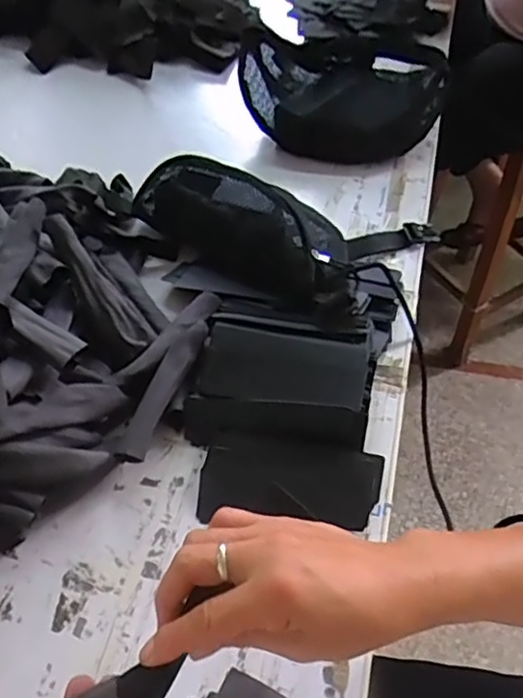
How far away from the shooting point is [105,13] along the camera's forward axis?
1010 mm

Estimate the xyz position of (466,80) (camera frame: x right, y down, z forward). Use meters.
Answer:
(0.278, -0.360, 0.903)

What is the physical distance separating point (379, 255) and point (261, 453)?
303mm

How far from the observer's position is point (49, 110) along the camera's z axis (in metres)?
0.99

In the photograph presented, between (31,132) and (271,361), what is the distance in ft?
2.08

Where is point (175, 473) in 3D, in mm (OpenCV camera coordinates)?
(-81, 119, 595)

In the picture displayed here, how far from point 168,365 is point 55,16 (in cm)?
69.5

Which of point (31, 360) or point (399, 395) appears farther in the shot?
point (399, 395)

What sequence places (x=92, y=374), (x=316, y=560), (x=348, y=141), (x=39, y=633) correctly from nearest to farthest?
1. (x=316, y=560)
2. (x=39, y=633)
3. (x=92, y=374)
4. (x=348, y=141)

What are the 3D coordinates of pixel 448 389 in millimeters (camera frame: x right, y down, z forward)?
(459, 101, 1565)

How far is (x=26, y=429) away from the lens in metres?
0.54

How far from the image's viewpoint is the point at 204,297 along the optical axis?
0.66m

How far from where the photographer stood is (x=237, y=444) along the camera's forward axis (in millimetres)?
594

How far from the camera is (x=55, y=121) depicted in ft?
3.26

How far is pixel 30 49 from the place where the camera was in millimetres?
1055

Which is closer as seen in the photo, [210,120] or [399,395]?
[399,395]

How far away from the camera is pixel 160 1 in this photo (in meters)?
1.01

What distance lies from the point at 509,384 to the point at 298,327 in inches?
44.49

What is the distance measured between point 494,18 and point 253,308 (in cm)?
83.4

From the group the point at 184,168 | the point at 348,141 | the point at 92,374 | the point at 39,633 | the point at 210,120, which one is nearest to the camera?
the point at 39,633

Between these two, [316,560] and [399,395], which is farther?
[399,395]

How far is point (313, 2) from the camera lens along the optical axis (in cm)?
111.3

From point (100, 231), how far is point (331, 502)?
41.8 cm
